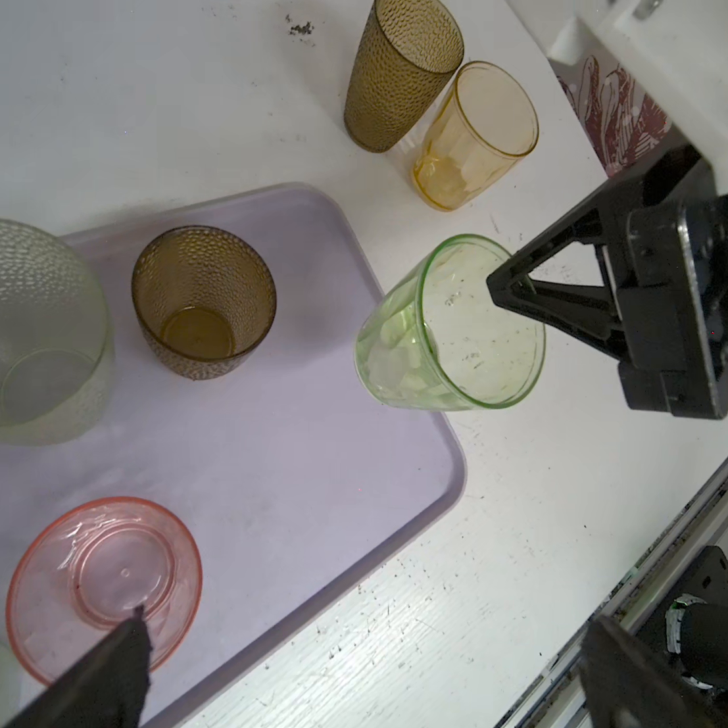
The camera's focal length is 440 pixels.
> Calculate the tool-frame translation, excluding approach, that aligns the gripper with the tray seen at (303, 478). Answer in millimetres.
39 mm to the left, 107 mm down
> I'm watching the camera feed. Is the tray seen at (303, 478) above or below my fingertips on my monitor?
above
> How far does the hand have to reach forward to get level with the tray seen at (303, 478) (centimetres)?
19.0 cm
